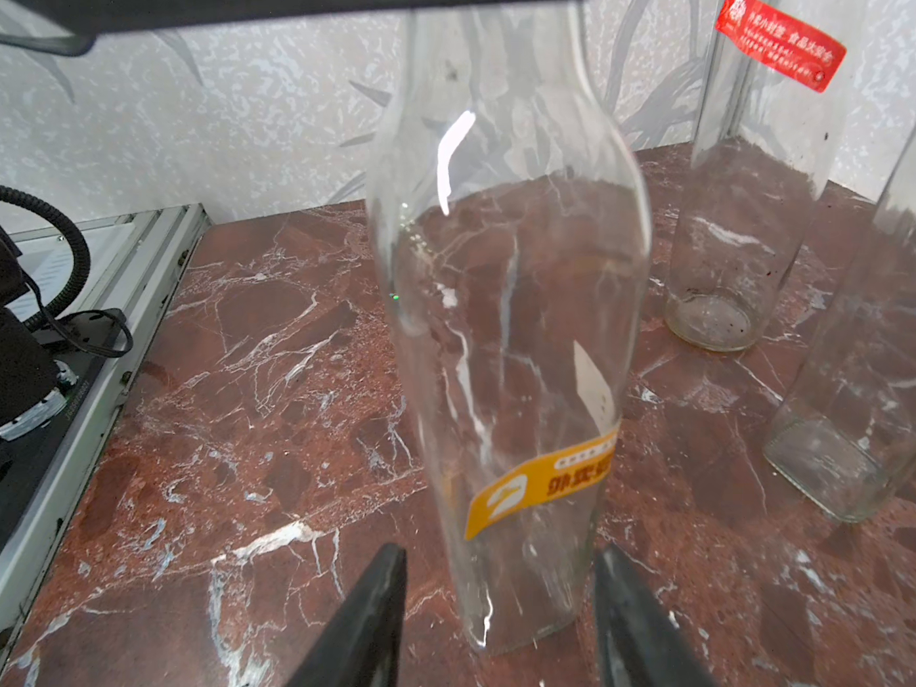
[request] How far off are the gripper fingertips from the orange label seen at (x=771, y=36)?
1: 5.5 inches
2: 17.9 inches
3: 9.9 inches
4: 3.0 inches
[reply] 3
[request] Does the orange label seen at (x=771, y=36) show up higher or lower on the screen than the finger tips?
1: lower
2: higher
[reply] 2
